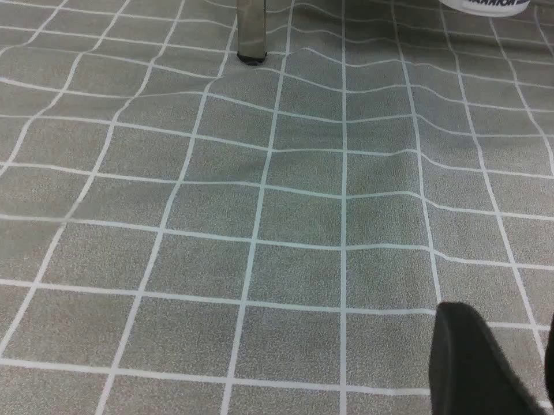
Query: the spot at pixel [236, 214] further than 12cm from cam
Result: yes
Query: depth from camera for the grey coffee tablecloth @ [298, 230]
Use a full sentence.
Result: The grey coffee tablecloth @ [298, 230] appears at a camera distance of 28.2cm.
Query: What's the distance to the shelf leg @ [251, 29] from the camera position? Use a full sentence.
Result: From the lens, the shelf leg @ [251, 29] is about 38.5cm away.
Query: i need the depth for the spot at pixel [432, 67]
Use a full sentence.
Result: The spot at pixel [432, 67] appears at a camera distance of 41.5cm.
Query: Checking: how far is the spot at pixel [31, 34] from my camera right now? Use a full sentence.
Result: The spot at pixel [31, 34] is at a depth of 41.1cm.
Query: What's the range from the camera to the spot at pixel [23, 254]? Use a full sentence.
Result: The distance from the camera to the spot at pixel [23, 254] is 26.2cm.
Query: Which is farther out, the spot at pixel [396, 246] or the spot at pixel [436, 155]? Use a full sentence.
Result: Of the spot at pixel [396, 246] and the spot at pixel [436, 155], the more distant from the viewpoint is the spot at pixel [436, 155].
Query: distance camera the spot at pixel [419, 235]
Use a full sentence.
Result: The range from the camera to the spot at pixel [419, 235] is 28.3cm.
